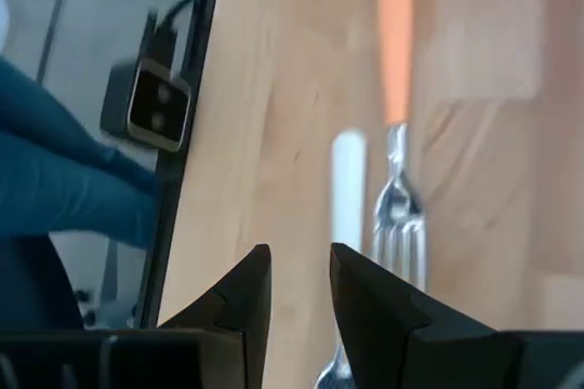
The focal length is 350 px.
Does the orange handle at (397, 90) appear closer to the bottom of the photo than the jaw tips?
No.
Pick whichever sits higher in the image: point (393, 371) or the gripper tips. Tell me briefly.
The gripper tips are higher in the image.
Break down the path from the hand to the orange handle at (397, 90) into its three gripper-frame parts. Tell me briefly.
About 5.3cm to the right, 4.4cm up and 8.6cm forward.
